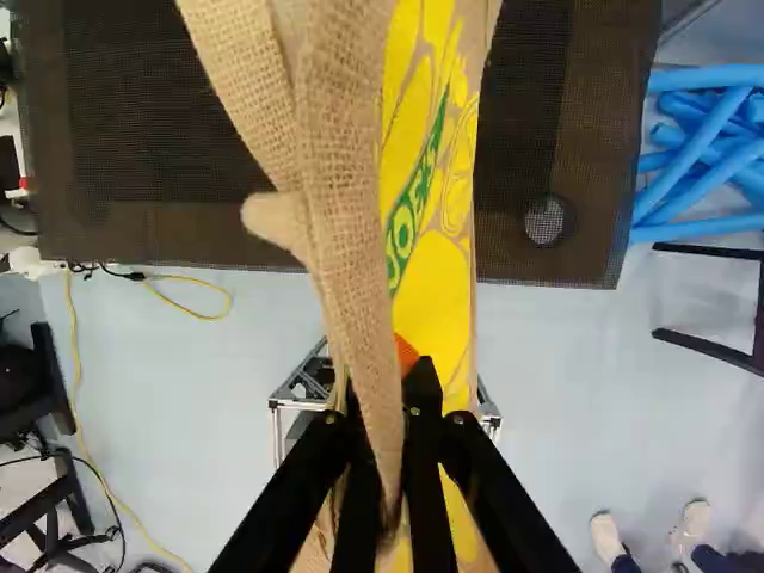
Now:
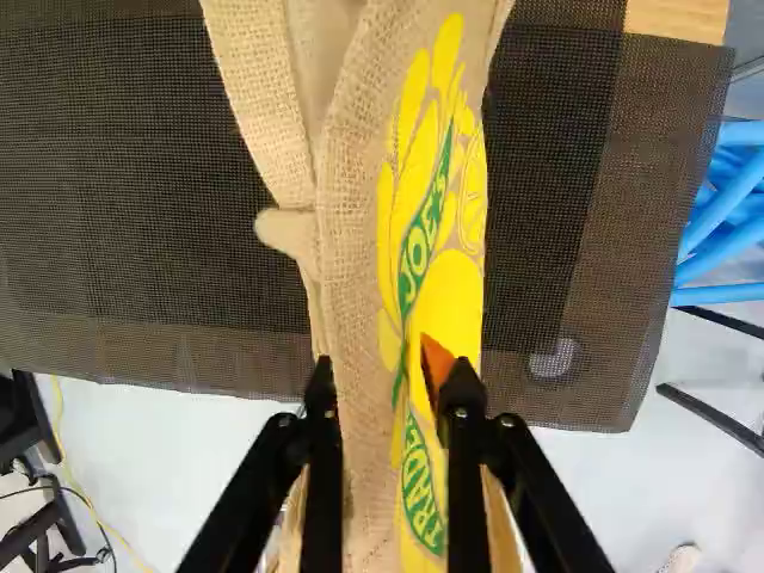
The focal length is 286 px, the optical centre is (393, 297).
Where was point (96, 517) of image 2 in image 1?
[107, 491]
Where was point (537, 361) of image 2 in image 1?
[530, 220]
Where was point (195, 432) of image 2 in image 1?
[210, 396]
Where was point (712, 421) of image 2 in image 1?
[706, 352]
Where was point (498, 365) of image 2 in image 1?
[492, 228]
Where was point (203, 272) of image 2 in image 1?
[248, 157]
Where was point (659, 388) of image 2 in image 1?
[655, 333]
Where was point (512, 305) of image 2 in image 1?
[503, 170]
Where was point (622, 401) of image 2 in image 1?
[606, 259]
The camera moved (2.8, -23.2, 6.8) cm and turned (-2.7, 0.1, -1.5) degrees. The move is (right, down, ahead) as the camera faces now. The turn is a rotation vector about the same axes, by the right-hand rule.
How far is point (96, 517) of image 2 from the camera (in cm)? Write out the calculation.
In image 1: (107, 491)
Lens distortion: too large to triangulate
Estimated depth ≈ 144.8 cm
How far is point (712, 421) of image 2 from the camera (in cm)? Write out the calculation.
In image 1: (706, 352)
Lens distortion: too large to triangulate
Estimated depth ≈ 89.0 cm
